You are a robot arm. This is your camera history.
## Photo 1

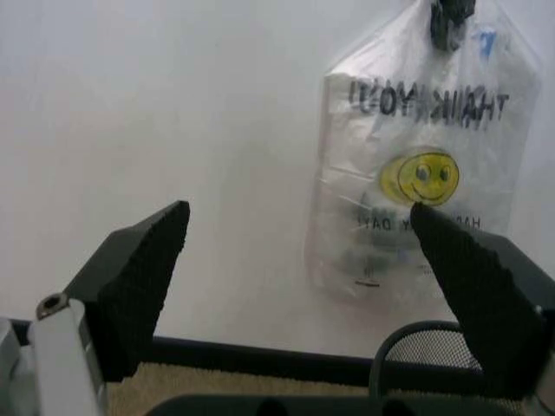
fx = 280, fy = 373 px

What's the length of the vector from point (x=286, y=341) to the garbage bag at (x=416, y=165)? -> 0.347 m
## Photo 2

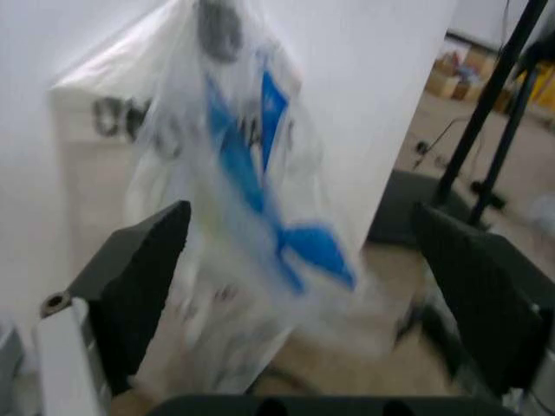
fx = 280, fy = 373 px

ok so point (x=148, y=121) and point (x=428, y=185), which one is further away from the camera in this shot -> point (x=428, y=185)
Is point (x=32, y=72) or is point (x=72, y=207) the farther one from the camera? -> point (x=72, y=207)
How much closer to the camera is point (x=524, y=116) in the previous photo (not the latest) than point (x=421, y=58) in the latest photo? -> 0.124 m
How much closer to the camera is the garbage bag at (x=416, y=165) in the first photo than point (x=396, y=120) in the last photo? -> 0.188 m
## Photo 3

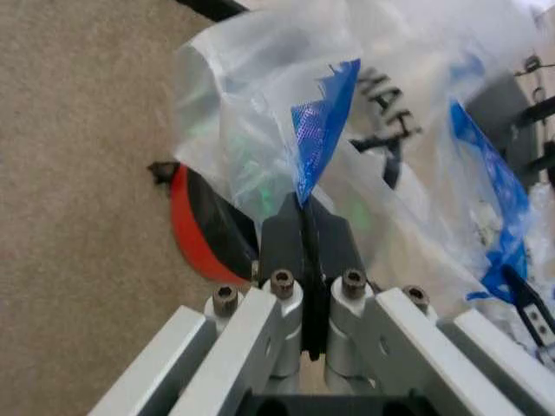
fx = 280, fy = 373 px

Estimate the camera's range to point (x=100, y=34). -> 0.443 m
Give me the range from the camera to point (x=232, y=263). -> 0.332 m
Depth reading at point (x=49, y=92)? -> 0.396 m
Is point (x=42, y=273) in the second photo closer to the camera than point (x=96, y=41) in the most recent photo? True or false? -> true
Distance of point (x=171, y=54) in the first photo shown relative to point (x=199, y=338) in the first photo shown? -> 0.406 m
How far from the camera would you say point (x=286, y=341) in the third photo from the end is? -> 0.574 m
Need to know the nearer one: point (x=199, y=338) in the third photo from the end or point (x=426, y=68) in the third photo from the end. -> point (x=426, y=68) in the third photo from the end
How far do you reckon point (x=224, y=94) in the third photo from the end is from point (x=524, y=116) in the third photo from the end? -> 0.477 m
